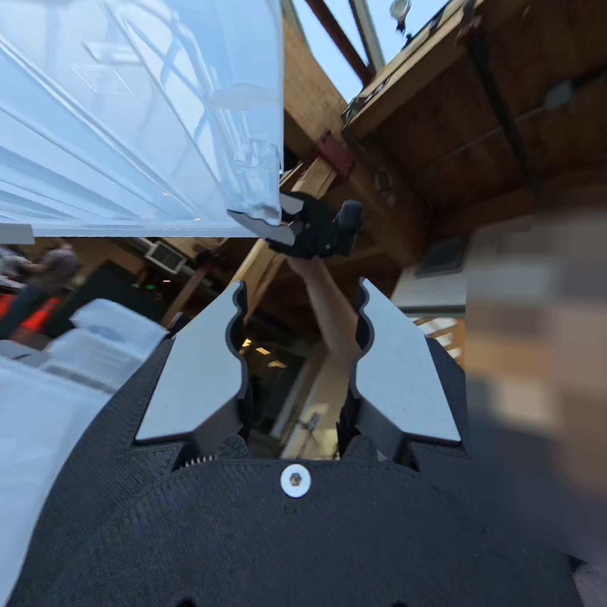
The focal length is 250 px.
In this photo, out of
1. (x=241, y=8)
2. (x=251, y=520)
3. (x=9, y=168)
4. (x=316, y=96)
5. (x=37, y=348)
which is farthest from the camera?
(x=37, y=348)

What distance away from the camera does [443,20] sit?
136.9 cm

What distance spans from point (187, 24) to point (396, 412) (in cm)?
18.9

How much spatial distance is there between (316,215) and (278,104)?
0.214 metres

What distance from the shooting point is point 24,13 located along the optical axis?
0.385 feet

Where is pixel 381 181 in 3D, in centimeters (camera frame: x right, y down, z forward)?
(65.1, -101.5, 212.7)

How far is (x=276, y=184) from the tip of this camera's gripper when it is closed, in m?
0.149

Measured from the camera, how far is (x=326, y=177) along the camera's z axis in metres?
1.880

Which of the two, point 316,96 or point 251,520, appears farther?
point 316,96

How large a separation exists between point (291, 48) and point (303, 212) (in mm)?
2116

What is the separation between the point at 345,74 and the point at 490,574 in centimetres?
315.4

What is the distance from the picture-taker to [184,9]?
118 mm

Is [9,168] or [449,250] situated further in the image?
[449,250]

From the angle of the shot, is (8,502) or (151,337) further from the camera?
(151,337)

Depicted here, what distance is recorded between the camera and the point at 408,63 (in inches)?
59.77

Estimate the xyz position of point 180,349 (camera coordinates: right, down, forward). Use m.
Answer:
(-0.042, 0.016, 0.087)

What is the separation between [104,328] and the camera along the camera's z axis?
4.096 feet

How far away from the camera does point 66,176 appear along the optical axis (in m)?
0.232

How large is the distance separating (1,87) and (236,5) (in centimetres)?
14.2

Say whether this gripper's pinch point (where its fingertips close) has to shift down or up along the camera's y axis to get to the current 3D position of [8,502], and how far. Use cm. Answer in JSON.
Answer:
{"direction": "down", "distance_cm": 15.2}

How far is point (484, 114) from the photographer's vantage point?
167.8 cm

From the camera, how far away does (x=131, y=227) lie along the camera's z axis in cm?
35.2

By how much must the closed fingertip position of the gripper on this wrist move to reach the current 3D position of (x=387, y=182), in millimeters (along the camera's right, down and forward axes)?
(712, -1012, 2014)

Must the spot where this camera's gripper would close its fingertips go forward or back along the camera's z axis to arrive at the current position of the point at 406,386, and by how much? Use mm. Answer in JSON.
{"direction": "back", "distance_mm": 79}

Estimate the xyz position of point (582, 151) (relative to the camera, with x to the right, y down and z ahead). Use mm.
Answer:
(1769, -964, 1617)

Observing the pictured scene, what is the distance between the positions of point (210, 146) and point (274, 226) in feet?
0.516

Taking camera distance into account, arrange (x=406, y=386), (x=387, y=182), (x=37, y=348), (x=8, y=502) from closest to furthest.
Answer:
(x=406, y=386)
(x=8, y=502)
(x=387, y=182)
(x=37, y=348)
